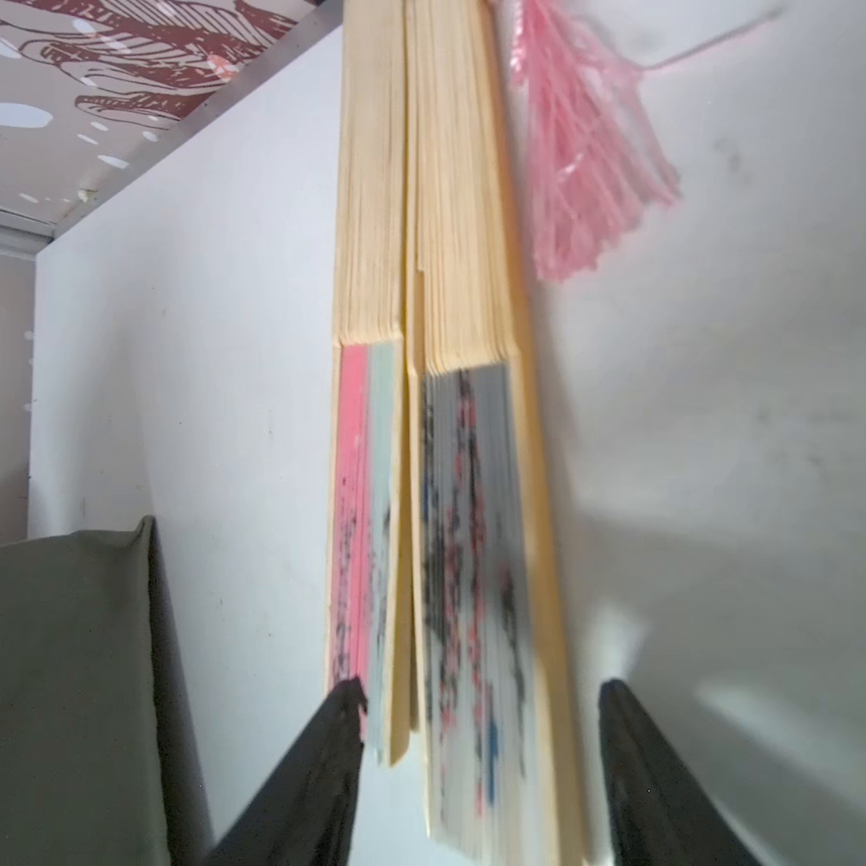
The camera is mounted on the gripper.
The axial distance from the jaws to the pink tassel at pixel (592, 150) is 5.5 cm.
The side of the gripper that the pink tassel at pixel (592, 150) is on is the right.
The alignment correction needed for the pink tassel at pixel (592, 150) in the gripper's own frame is 2.3 cm to the right and 9.1 cm up.
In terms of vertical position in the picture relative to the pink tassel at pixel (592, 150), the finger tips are further down.
